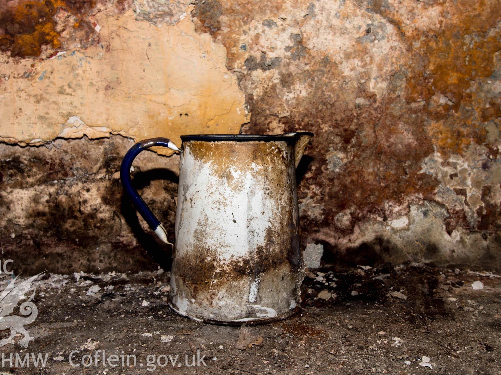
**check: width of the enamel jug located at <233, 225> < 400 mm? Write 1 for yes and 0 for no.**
1

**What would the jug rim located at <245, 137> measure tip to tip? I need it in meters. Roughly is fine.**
Estimated 0.12 m.

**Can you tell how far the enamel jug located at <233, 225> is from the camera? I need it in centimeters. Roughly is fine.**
Roughly 49 cm from the viewpoint.

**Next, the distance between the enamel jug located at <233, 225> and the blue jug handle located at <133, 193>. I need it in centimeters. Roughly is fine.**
Just about 10 cm.

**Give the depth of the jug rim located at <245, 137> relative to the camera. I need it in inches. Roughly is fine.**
About 19 in from the camera.

